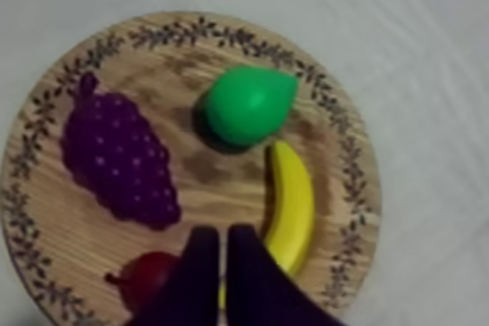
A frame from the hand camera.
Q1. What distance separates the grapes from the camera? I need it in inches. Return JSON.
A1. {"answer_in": 15.9}

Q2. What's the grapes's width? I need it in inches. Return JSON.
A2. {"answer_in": 2.8}

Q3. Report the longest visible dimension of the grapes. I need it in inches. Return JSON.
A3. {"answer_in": 4.6}

